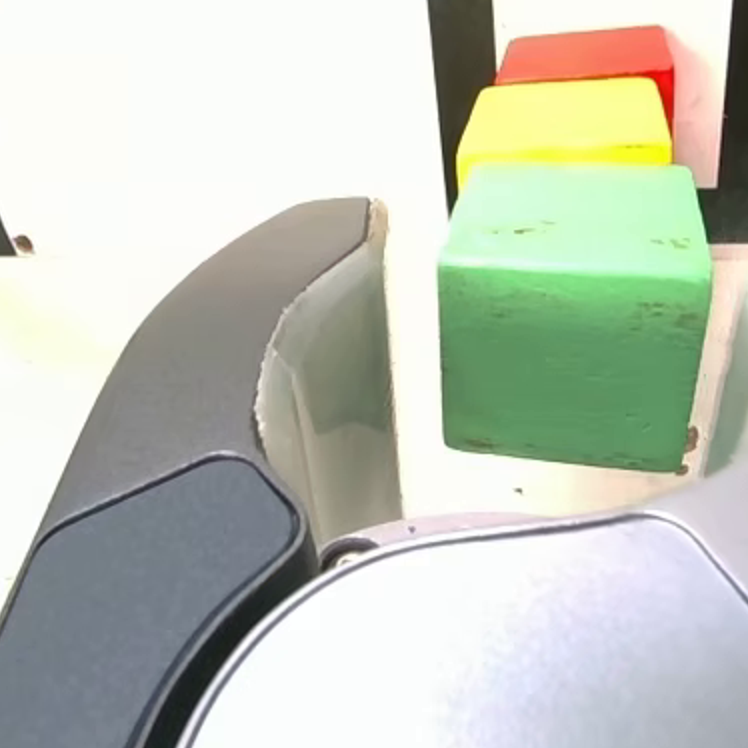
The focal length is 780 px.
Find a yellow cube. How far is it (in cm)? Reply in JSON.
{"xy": [559, 123], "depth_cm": 15.7}
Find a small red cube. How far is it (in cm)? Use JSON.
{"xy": [621, 53], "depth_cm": 19.0}
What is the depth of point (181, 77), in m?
0.25
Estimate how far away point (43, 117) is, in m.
0.27
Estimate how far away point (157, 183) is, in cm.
26.9
